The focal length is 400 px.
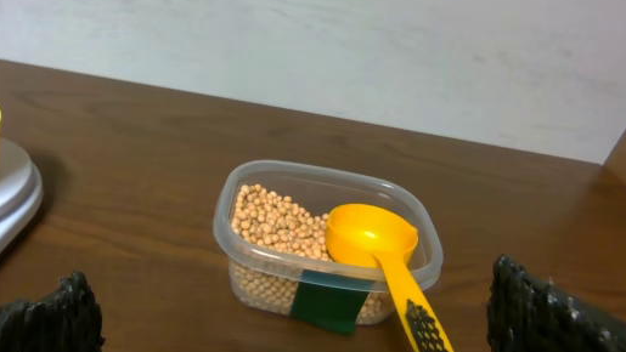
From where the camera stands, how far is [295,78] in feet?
1.954

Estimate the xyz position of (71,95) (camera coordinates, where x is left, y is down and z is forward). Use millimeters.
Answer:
(326, -109, 503)

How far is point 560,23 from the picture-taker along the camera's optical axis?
58.5cm

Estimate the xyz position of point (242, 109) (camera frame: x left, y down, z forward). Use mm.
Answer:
(105, -98, 577)

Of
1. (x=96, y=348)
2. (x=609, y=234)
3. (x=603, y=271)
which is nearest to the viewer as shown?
(x=96, y=348)

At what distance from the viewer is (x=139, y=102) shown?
1.733ft

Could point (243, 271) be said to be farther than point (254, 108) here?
No

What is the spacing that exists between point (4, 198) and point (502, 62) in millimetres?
639

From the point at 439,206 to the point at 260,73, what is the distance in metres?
0.318

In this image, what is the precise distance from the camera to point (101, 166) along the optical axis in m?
0.390

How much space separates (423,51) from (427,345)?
48.3 centimetres

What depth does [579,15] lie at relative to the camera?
0.582 meters

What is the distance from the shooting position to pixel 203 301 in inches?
11.18

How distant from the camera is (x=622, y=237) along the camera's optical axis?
50.6cm

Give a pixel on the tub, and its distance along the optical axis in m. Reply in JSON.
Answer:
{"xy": [232, 215], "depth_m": 0.272}

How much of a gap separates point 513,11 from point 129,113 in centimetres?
54.8

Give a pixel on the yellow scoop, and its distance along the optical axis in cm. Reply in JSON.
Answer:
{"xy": [371, 234], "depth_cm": 30.2}

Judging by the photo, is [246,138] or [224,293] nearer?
[224,293]

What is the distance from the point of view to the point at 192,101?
1.851 ft
